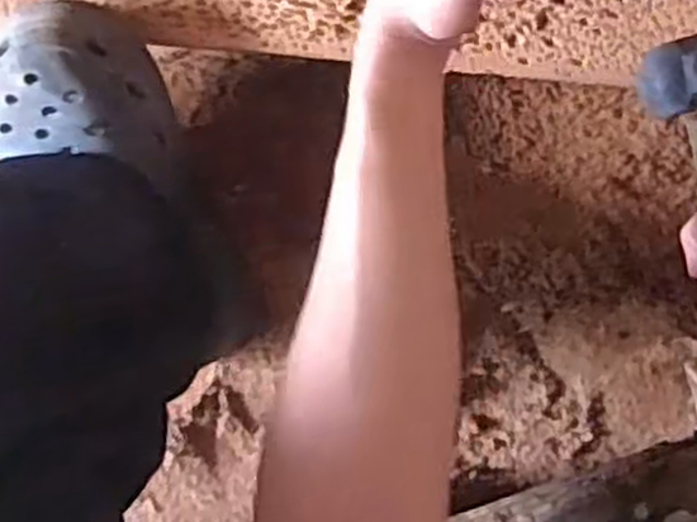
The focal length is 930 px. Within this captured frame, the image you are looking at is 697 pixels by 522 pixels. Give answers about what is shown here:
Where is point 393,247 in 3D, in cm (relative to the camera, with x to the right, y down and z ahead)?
(1.9, -0.6, 39.2)

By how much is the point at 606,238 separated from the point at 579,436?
157mm

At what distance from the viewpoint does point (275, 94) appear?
2.169ft

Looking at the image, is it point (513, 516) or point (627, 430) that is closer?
point (513, 516)

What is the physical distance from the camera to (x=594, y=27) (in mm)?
545

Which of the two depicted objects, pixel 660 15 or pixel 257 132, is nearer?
pixel 660 15

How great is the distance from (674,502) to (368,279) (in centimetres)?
27.7

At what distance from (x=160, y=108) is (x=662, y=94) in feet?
0.998

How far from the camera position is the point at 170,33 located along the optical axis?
22.81 inches

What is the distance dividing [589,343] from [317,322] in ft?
1.110

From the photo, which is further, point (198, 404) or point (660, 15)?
point (198, 404)

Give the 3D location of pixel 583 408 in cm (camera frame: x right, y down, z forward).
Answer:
(17.2, 10.8, 67.8)

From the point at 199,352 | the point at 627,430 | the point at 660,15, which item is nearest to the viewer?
the point at 660,15

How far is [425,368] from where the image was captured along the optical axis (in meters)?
0.389

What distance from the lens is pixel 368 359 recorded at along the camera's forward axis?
374 millimetres

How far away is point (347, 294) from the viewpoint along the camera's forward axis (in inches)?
15.13

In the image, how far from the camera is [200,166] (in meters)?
0.614

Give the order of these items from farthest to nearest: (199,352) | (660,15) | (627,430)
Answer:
(627,430) → (199,352) → (660,15)

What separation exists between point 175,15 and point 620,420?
41.7cm

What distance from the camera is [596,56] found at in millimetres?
550

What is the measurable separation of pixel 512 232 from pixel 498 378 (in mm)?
111

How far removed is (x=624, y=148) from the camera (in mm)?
617

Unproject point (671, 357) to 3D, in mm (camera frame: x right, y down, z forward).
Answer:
(234, 72, 663)
